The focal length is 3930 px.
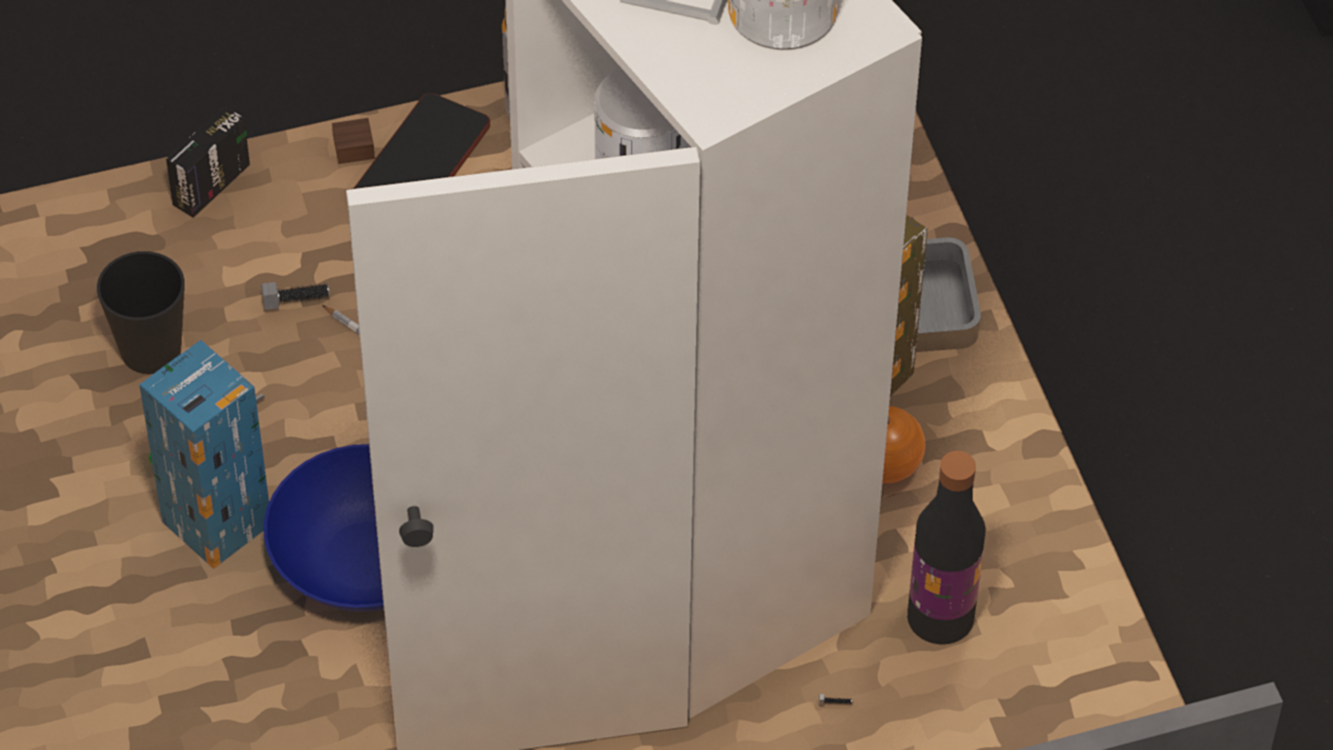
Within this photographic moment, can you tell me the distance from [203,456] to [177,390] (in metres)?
0.061

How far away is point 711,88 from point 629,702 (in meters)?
0.719

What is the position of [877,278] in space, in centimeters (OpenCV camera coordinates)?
(16.6, -7.6, 308.4)

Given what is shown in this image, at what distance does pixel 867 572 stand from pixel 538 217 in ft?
2.362

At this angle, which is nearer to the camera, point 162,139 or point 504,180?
point 504,180

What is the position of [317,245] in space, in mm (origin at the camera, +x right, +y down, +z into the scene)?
(-332, -124, 3740)

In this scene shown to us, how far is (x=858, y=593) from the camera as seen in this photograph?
3.448 m

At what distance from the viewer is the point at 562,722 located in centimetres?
337.8

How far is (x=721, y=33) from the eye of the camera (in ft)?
9.445

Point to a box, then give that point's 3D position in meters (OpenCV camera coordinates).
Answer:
(206, 452), at (-0.397, 0.067, 3.385)

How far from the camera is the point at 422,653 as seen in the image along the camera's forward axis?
10.680 ft

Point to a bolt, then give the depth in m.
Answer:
(285,295), 3.681 m

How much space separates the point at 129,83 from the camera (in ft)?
16.374

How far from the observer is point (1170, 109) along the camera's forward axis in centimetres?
497.7

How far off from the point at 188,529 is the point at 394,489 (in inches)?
19.38

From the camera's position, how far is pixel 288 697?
11.271 feet

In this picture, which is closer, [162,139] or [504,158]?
[504,158]

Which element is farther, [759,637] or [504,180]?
[759,637]

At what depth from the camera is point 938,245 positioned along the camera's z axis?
371.2cm
